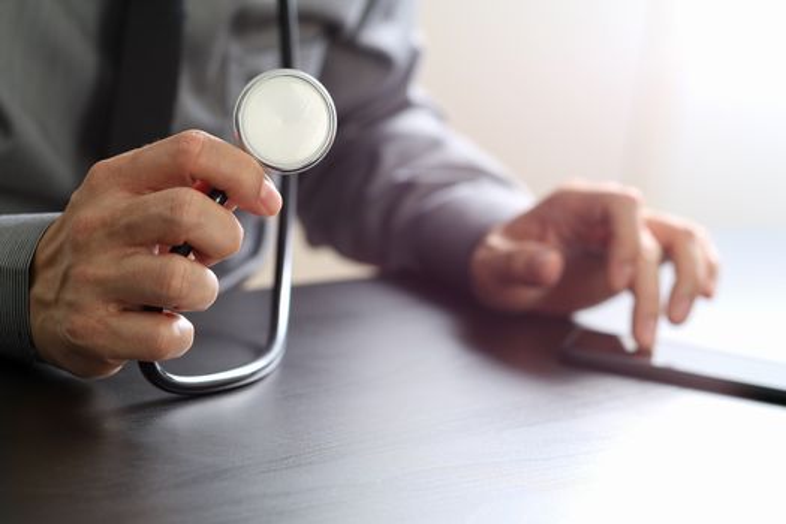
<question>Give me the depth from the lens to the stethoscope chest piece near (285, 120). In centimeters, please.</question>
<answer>61.1</answer>
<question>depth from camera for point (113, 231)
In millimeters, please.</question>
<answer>619</answer>
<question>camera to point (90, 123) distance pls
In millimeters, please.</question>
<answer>877</answer>
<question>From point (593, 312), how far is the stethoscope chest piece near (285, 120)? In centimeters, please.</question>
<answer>34.2</answer>
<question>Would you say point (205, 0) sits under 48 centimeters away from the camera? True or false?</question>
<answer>False</answer>
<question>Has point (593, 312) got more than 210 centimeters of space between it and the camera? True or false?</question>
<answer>False</answer>
